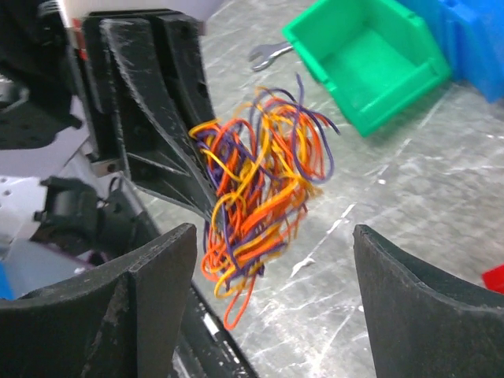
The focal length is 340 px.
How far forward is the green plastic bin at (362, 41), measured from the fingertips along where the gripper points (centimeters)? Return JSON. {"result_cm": 38.7}
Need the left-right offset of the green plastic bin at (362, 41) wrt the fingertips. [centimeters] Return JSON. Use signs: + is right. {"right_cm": 11.2}
